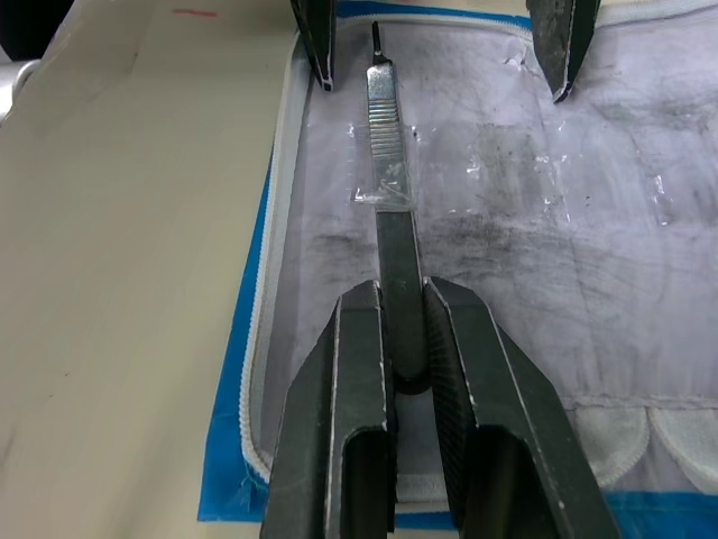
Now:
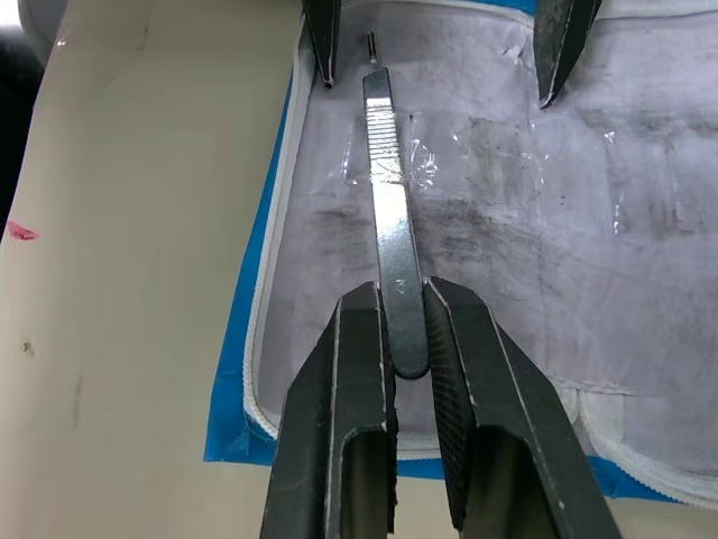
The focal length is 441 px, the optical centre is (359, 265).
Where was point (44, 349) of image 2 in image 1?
out of view
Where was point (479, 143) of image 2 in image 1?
[489, 151]
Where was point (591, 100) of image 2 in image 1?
[606, 96]
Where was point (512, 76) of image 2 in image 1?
[516, 83]
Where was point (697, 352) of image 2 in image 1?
out of view
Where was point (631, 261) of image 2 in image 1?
[685, 253]
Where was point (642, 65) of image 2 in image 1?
[653, 60]
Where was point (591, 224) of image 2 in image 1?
[630, 217]
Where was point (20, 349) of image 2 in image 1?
out of view
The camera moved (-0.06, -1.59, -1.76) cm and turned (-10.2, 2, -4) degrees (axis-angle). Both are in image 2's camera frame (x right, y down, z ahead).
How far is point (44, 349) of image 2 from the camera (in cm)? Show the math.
In image 1: out of view, so can't triangulate
Estimated depth ≈ 13.1 cm
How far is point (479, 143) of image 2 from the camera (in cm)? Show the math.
In image 1: (489, 151)
Lens distortion: small
With the camera's turn undone = (489, 151) rotated by (10.2, -2, 4) degrees = (491, 74)
Shift in y = 74 − 143 = -69 px
Pixels from centre = 74 − 265 = -191 px
Depth = (focal length × move down − pixels from centre × move ahead) / shift = (441 × (-1.59) − (-191) × (-1.76)) / (-69) = (-701.19 − 336.16) / (-69) = -1037.35 / (-69) = 15.0 cm
